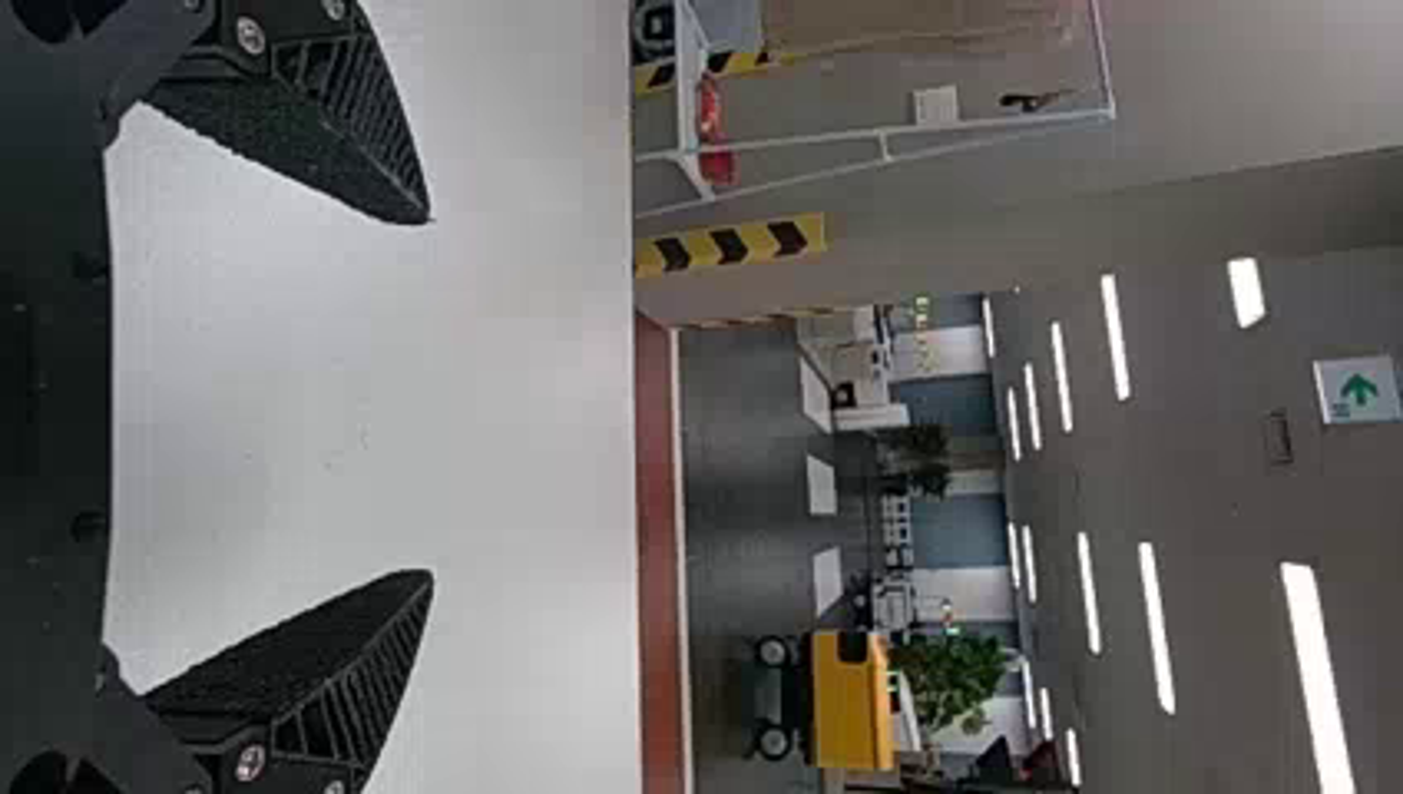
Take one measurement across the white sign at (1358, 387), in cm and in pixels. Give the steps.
True size ≈ 22.2 cm
Edge pixels: (1358, 358), (1358, 421)
Size in the image = 421 − 358 = 63 px
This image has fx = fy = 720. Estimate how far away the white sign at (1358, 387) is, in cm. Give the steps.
Distance = focal length × true size / size in the image = 720 × 22.2 / 63 = 253.7 cm
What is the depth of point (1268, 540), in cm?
361.4
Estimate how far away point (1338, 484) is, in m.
2.974
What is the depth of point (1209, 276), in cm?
403.7
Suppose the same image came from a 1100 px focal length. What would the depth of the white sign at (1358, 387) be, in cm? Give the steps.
Distance = focal length × true size / size in the image = 1100 × 22.2 / 63 = 387.6 cm
